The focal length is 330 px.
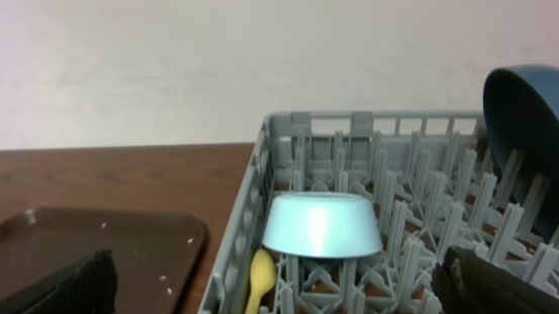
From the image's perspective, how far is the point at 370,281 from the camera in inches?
13.64

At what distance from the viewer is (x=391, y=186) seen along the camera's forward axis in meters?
0.378

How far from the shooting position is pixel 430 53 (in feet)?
1.830

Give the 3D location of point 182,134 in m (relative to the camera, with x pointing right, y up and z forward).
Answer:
(-0.191, 0.045, 0.642)

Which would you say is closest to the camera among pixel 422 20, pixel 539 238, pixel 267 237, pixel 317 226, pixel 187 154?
pixel 317 226

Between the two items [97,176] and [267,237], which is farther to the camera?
[97,176]

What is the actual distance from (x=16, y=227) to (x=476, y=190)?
642 mm

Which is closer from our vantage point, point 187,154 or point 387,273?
point 387,273

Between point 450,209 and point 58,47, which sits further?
point 58,47

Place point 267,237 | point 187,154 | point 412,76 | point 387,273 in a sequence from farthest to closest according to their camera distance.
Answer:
point 187,154
point 412,76
point 387,273
point 267,237

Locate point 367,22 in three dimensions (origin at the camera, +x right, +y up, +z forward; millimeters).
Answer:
(144, 219, 538)

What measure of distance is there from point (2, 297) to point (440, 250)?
0.484 meters

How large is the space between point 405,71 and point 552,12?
9.12 inches

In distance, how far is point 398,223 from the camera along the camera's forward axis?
1.101 ft

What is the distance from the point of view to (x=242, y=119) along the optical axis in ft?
2.046

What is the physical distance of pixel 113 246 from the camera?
415mm

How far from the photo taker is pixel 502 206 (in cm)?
43.6

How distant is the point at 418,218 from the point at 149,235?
1.157ft

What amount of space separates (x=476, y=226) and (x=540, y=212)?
0.067 meters

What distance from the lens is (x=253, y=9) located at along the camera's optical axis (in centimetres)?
53.3

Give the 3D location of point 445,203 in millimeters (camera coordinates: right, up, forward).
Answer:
(221, -61, 440)

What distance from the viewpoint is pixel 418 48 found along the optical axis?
55.5 centimetres

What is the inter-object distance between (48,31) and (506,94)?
27.68 inches
